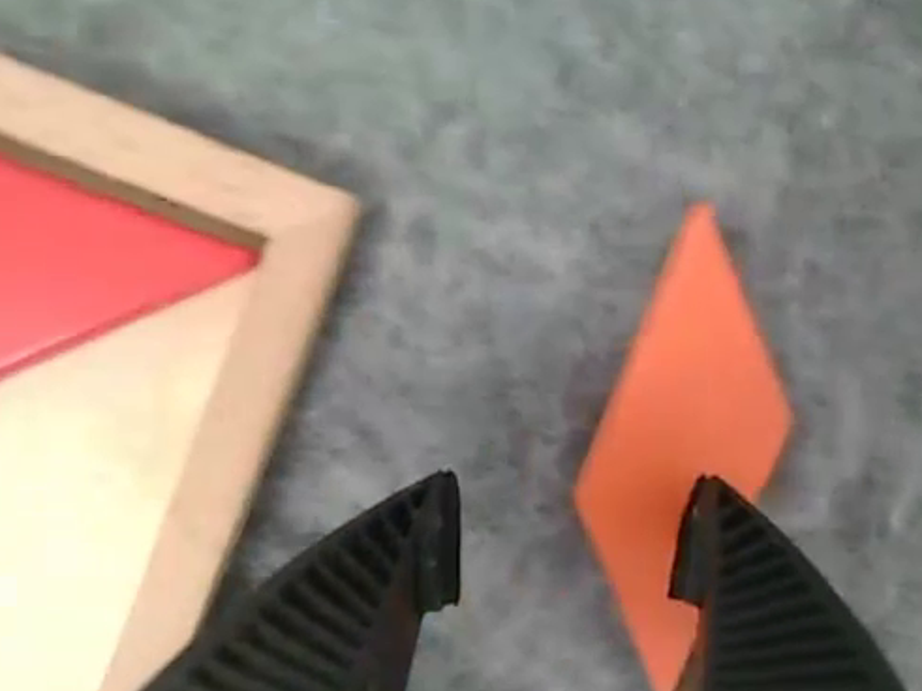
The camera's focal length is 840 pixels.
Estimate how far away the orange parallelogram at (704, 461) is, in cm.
13.4
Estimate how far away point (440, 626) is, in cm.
13.6
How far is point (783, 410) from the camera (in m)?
0.134
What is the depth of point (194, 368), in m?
0.130
